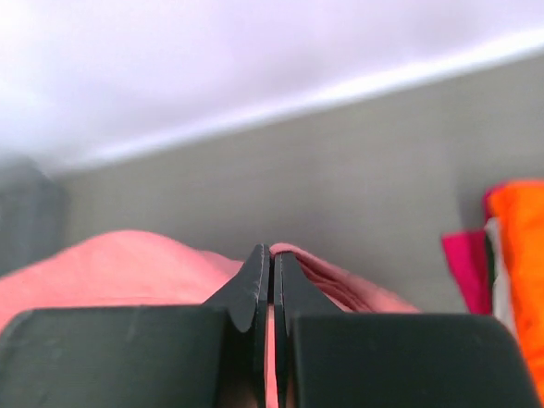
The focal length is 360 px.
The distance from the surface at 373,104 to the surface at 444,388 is 52.9cm.
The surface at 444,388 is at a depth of 3.0cm.
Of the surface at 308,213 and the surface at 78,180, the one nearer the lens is the surface at 308,213.
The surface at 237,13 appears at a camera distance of 40.1cm.
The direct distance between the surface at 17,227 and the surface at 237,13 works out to 65.0cm.
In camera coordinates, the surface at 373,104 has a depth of 51.8cm.
